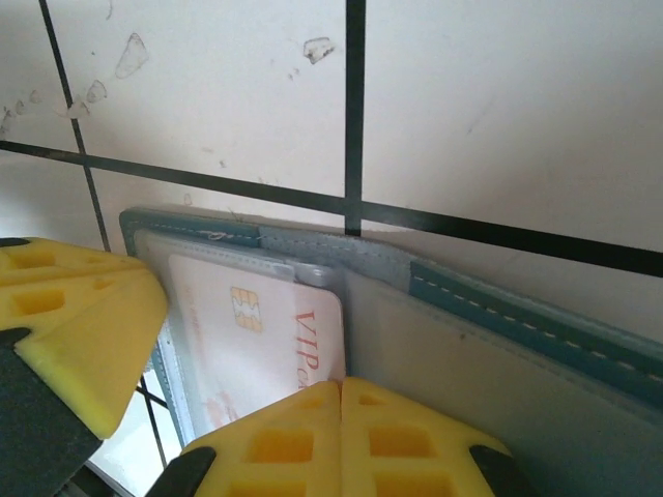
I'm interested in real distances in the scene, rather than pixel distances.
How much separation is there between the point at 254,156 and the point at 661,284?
0.080 meters

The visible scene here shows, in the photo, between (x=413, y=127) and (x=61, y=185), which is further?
(x=61, y=185)

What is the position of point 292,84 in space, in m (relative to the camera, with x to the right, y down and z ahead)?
(-0.008, -0.034, 0.082)

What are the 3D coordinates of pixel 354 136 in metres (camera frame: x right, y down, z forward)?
(0.005, -0.023, 0.079)

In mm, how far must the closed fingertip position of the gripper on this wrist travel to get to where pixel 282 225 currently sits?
43

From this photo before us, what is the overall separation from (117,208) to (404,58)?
0.347ft

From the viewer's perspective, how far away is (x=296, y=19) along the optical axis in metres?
0.076

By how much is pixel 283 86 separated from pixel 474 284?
0.054 meters

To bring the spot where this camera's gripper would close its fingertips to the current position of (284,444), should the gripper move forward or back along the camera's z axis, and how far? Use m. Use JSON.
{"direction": "back", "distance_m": 0.021}

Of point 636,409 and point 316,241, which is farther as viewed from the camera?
point 316,241

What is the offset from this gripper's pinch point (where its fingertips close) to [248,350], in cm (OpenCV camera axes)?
(-2.5, -0.8, 1.8)

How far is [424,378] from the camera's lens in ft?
0.278

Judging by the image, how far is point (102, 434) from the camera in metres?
0.096

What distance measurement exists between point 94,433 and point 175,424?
73mm

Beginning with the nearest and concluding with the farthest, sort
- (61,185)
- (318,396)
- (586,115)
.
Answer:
(586,115) < (318,396) < (61,185)

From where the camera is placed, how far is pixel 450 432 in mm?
69

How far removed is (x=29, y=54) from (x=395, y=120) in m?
0.125

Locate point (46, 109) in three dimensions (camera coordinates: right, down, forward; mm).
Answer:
(-94, -47, 134)

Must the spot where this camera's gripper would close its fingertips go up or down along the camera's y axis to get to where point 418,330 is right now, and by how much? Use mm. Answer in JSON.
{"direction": "up", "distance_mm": 19}

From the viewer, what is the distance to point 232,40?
3.38 inches

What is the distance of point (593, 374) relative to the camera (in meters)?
0.068

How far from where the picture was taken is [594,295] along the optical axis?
0.067 meters

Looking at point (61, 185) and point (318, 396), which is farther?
point (61, 185)

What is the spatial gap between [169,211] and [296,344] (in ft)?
0.182

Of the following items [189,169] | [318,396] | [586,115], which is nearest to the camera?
[586,115]

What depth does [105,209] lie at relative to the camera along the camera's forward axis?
5.41 inches

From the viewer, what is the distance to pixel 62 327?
8.5cm
